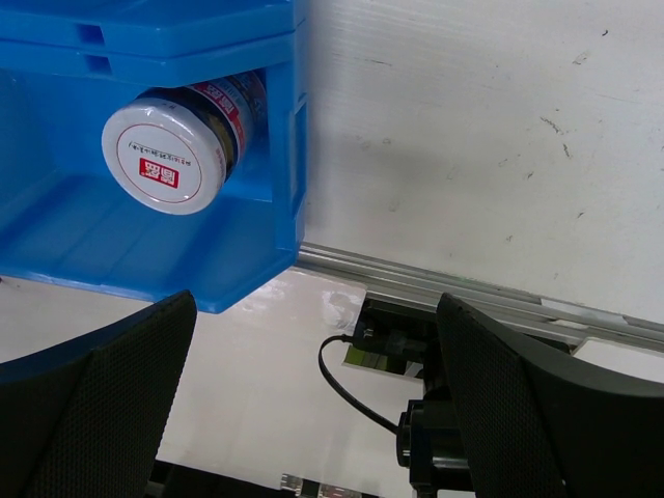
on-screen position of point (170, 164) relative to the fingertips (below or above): above
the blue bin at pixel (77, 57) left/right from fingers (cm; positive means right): -9.8
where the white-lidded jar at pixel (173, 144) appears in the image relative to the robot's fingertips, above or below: above
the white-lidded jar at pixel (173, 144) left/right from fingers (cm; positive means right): -7.1
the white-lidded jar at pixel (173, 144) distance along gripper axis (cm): 8.2
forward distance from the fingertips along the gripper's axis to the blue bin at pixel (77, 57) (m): 0.083
